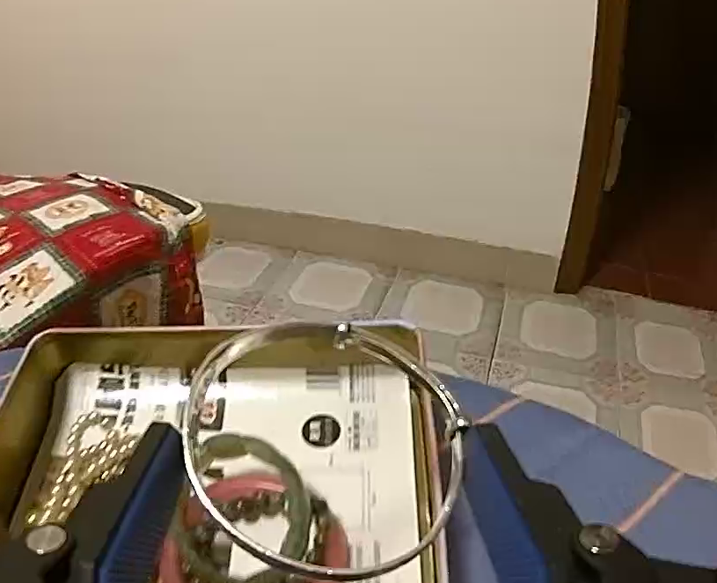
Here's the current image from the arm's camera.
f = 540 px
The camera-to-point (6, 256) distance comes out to 0.41 metres.
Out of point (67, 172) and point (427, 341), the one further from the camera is point (67, 172).
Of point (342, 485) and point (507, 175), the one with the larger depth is point (507, 175).
